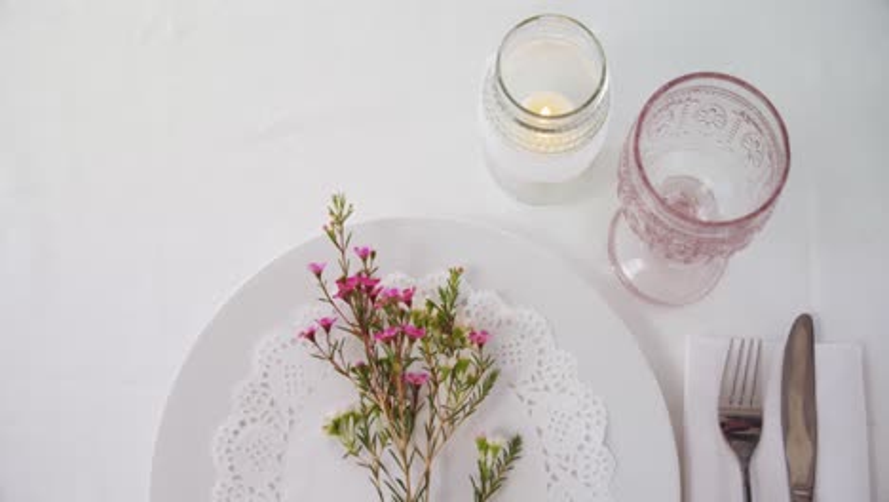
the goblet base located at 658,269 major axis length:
7 cm
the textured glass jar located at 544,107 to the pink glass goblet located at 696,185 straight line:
11 cm
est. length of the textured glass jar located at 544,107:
11 cm
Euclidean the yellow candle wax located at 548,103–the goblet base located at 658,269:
12 cm
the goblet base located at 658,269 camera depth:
73 cm
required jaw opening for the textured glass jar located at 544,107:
7 cm
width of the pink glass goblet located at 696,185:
9 cm
